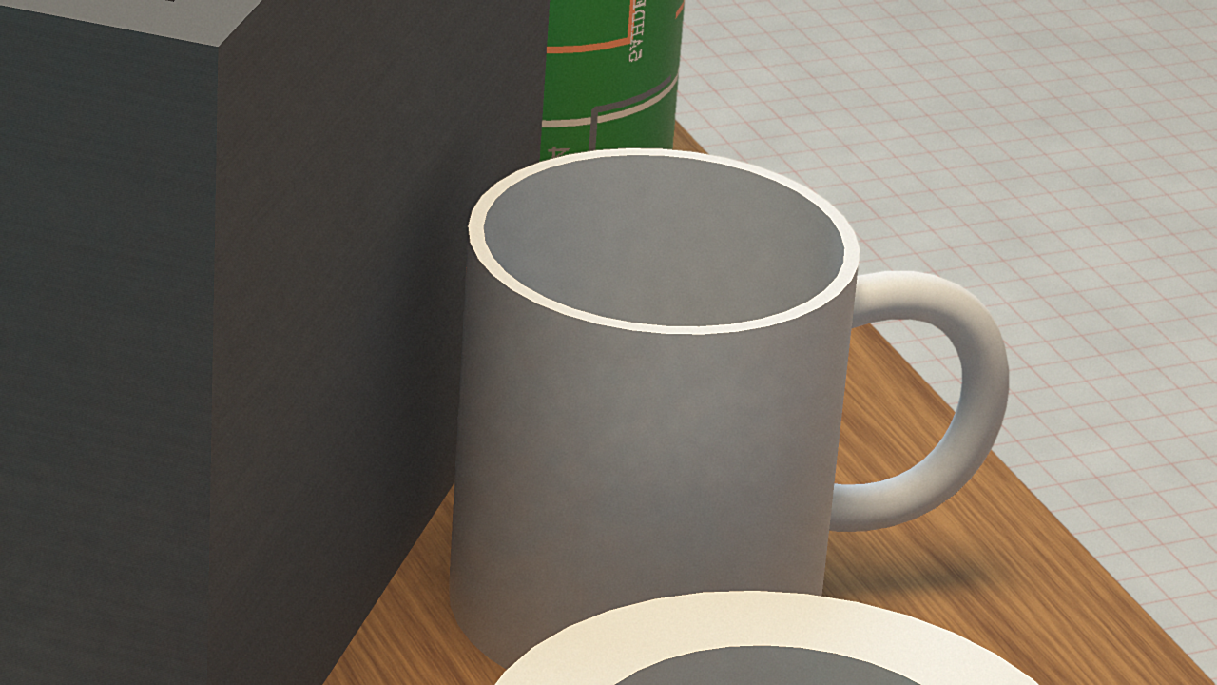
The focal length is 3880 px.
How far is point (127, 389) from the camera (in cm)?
68.3
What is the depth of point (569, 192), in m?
0.806
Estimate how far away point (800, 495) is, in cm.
77.6
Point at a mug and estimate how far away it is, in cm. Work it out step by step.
Pixel: (674, 415)
Opposite edges: (459, 402), (999, 431)
Apparent span = sqrt((999 - 459)^2 + (431 - 402)^2) = 541 px
True span: about 11.4 cm
Distance from the camera = focal length * true span / apparent span = 3880 * 11.4 / 541 = 81.8 cm
